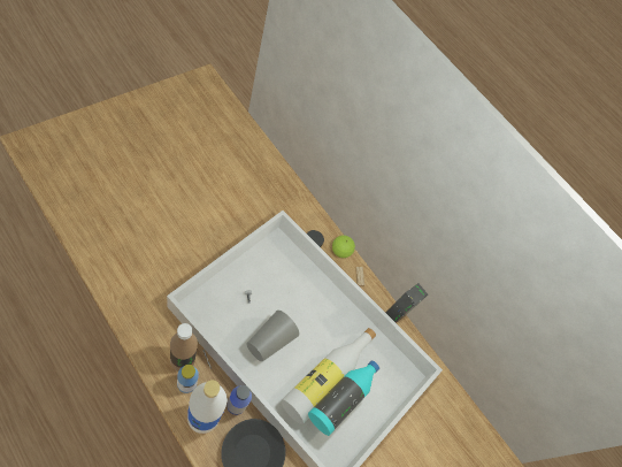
The box near (406, 303) lies at roughly 1.35 metres from the camera.
Relative to the camera, the bottle near (206, 406) sits at a depth of 1.06 metres.
The 3D distance between the bottle near (206, 406) and the plate near (253, 453) comes to 0.26 metres.
As far as I can tell, the spot at (351, 425) is 1.33 metres from the camera.
The Euclidean distance from the box near (406, 303) to the spot at (535, 161) measures 0.45 metres.
